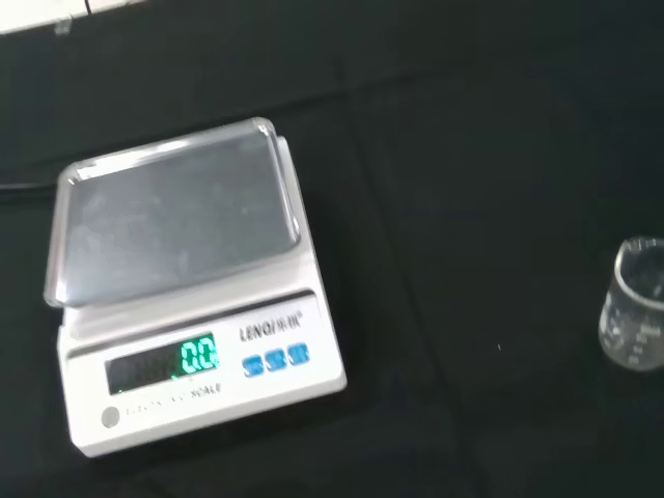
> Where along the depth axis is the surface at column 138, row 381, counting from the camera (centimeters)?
43.7
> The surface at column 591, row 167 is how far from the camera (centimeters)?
55.7
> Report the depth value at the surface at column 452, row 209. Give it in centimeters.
54.7
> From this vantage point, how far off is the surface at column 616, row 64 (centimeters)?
64.9
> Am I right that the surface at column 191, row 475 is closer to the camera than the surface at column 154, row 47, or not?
Yep
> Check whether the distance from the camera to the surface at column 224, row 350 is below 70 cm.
Yep
